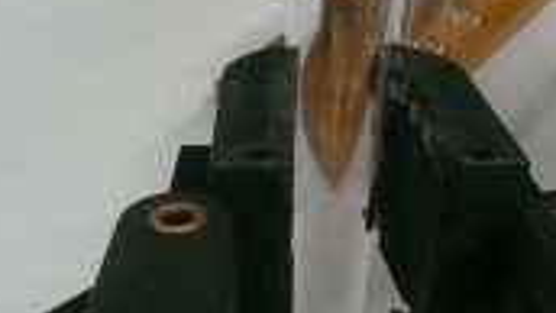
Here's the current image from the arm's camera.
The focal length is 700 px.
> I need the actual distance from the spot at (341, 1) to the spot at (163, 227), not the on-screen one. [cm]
approx. 2.9 cm
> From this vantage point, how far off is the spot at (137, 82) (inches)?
approx. 11.8 in
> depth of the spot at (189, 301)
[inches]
approx. 2.4 in
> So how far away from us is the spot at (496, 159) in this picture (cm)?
approx. 7.3 cm
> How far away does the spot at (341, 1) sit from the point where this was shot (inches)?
approx. 2.7 in
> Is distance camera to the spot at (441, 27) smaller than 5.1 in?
no
